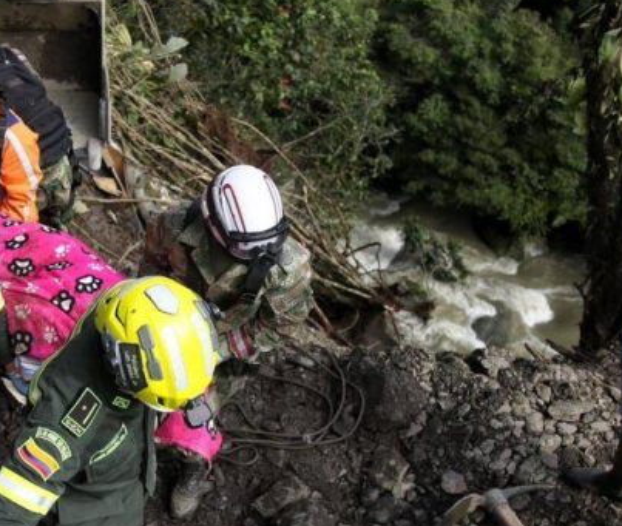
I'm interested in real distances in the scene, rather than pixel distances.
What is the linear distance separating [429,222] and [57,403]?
9960 millimetres

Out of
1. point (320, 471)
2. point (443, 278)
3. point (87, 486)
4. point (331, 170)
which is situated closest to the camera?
point (87, 486)

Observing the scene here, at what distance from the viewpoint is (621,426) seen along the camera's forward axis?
166 inches

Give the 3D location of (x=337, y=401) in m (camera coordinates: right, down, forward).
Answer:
(0.13, 0.70, 4.26)

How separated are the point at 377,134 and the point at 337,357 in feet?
16.1

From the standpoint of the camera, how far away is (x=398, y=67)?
38.0 feet

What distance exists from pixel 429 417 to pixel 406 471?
13.7 inches

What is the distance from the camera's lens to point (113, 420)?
2.38m

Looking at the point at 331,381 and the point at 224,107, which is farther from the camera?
the point at 224,107

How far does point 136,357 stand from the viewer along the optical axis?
2.16m

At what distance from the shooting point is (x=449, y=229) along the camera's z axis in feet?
39.3

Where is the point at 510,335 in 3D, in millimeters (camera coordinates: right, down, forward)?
(2360, 872, 10325)

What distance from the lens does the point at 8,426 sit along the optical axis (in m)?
3.86

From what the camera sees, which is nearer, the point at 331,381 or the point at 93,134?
the point at 331,381

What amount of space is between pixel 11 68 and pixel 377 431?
102 inches

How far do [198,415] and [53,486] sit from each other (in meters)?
0.65

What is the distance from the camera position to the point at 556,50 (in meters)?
11.6

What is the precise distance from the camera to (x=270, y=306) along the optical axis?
11.7ft

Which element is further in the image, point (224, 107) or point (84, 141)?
point (224, 107)

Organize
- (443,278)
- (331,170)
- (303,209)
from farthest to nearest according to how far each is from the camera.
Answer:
(443,278) > (331,170) > (303,209)

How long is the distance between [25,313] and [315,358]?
167 centimetres

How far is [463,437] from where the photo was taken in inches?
159

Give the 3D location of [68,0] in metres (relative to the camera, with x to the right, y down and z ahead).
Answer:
(-1.65, -1.79, 5.70)
